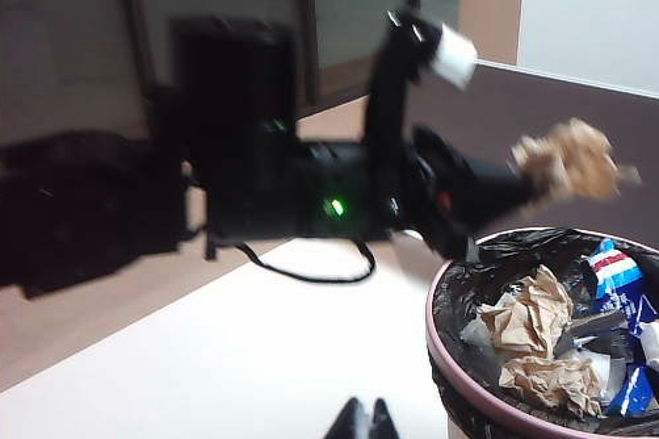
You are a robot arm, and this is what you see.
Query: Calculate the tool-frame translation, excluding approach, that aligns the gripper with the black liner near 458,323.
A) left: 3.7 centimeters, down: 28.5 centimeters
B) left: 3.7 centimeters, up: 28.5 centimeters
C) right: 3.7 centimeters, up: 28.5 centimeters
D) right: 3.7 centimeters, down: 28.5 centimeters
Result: D
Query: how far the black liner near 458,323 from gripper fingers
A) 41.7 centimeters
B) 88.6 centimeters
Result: A
